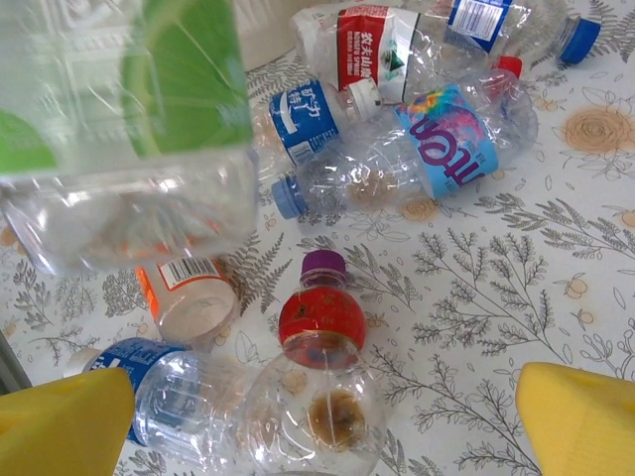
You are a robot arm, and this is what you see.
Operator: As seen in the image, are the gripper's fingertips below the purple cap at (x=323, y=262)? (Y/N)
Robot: Y
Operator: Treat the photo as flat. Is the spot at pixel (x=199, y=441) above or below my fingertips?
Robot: below
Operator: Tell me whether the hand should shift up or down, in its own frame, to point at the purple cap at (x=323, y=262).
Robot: down
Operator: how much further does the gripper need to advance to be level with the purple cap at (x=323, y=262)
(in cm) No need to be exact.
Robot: 17 centimeters
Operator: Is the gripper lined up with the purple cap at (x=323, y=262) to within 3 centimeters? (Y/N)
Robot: N
